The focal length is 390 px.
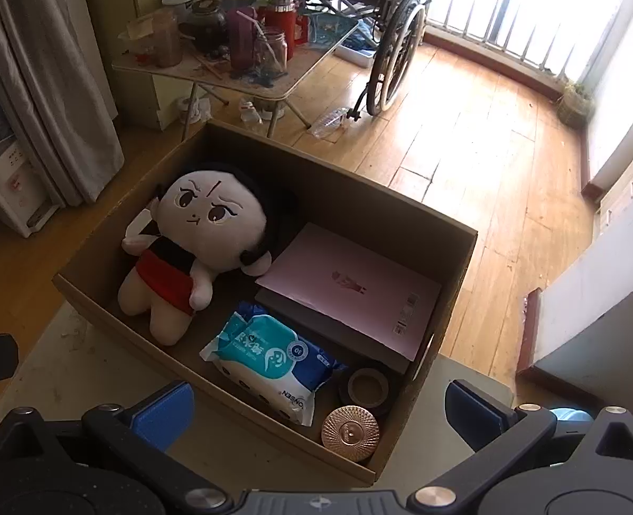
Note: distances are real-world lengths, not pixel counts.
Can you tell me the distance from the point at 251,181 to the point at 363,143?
3.592 feet

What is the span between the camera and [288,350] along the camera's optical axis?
0.390m

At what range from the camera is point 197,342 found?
431 millimetres

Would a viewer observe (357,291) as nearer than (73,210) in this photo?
Yes

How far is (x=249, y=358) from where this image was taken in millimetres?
380

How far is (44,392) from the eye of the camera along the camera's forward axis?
362mm

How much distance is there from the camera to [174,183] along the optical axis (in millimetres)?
440

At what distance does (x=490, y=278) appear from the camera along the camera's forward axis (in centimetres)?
120.3

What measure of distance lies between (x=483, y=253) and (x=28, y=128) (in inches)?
57.39

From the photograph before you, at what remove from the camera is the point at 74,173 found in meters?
1.046

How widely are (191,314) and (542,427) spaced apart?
40.4cm

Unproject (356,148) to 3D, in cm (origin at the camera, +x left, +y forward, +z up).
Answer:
(-14.6, 143.9, 40.5)

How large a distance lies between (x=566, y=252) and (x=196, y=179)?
138.0 centimetres

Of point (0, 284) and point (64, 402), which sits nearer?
point (64, 402)

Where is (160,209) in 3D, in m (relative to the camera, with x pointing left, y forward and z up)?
(0.175, 0.426, 0.057)

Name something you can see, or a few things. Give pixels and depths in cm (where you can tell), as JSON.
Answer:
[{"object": "round copper lid", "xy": [350, 430]}, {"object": "cardboard box", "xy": [354, 181]}, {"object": "plush doll", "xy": [196, 251], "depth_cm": 41.9}, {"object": "tape roll", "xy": [368, 386], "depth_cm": 40.4}, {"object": "wheelchair", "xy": [365, 2]}, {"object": "pink booklet", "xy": [355, 288], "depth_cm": 45.9}]

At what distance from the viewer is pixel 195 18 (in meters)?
0.871
